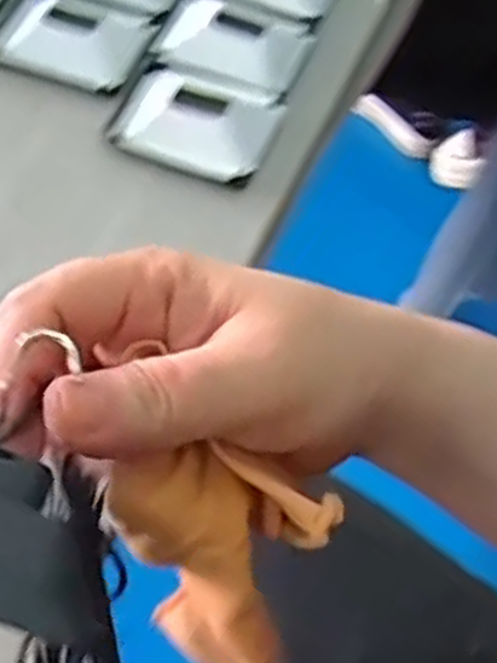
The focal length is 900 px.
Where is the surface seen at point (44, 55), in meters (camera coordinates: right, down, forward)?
(-0.108, -0.145, 0.485)

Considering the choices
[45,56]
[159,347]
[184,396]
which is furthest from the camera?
[45,56]

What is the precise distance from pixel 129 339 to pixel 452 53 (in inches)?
34.99

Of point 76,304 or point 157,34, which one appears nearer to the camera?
point 76,304

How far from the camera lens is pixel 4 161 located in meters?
0.449

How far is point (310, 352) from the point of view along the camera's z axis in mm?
224

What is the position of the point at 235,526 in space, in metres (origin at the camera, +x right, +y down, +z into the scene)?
(-0.003, 0.050, 0.226)

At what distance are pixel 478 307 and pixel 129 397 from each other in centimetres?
119.9

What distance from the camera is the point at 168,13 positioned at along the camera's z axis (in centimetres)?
53.6

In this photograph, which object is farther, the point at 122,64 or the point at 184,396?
the point at 122,64

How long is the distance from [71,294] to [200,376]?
3.7cm

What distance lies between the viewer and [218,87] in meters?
0.486

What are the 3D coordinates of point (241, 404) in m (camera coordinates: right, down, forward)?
(-0.002, 0.017, 0.212)

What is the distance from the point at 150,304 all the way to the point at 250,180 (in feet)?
0.829

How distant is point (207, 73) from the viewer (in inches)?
19.51

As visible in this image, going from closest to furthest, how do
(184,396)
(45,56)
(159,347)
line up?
(184,396)
(159,347)
(45,56)

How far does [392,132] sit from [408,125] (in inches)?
1.16

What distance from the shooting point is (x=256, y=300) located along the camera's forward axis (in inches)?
9.02

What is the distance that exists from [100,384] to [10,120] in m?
0.308

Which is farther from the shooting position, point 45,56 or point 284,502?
point 45,56

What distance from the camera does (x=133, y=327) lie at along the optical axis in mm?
227

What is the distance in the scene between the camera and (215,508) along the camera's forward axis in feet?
0.738

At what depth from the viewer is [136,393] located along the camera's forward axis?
0.203m
